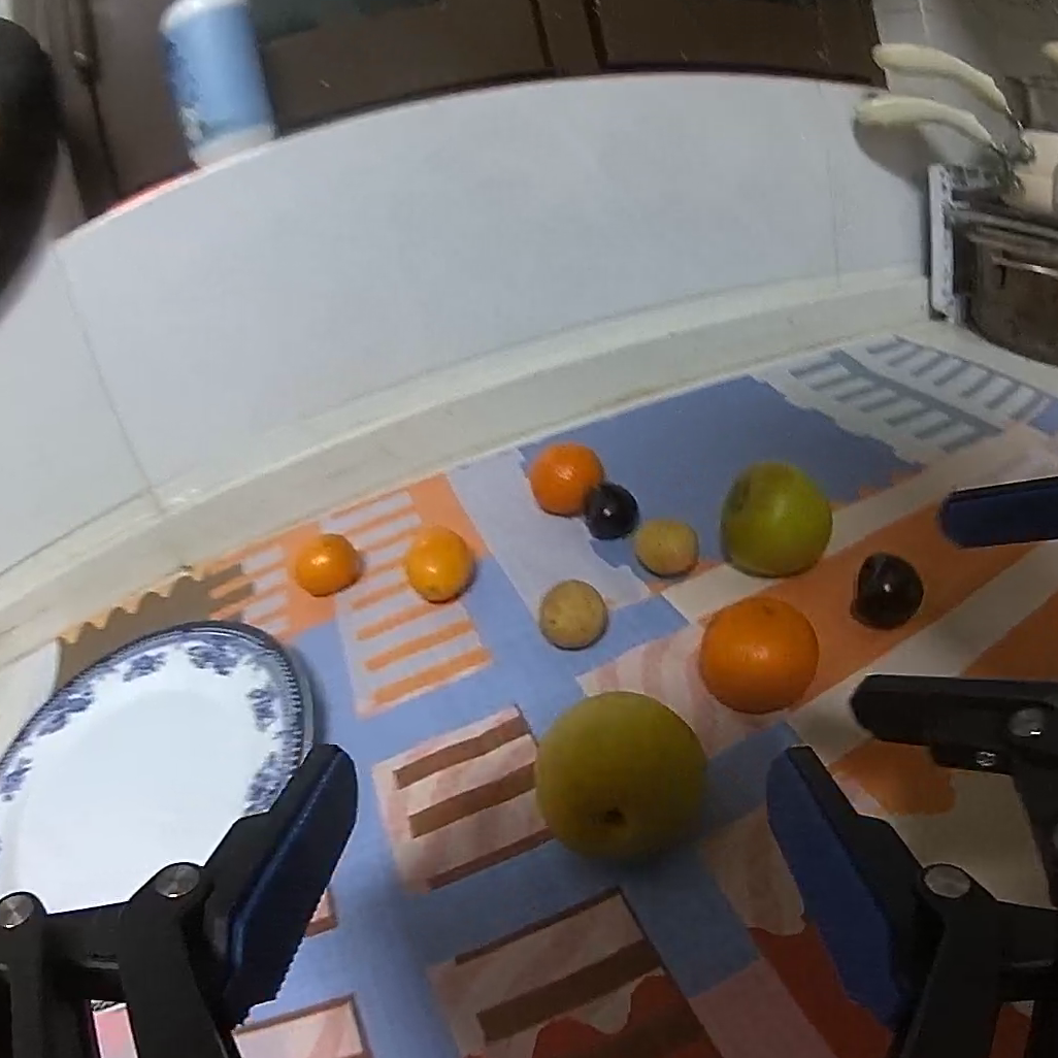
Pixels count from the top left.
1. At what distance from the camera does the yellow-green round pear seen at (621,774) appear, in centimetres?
About 16cm.
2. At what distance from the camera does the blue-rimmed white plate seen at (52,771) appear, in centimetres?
About 24cm.
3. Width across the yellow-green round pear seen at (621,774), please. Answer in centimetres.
About 5cm.
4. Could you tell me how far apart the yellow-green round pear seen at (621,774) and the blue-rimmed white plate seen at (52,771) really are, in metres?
About 0.29m.
